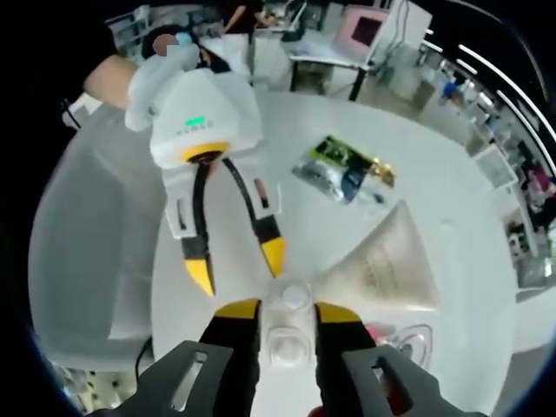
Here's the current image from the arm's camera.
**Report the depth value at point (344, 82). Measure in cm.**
Approximately 143.6 centimetres

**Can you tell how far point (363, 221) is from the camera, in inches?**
Approximately 11.5 inches

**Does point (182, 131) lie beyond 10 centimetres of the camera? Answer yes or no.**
No

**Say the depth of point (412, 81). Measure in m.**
Approximately 1.961 metres

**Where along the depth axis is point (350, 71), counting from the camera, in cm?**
Approximately 130.4 centimetres

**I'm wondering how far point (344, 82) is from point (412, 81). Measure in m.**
Approximately 1.903 metres

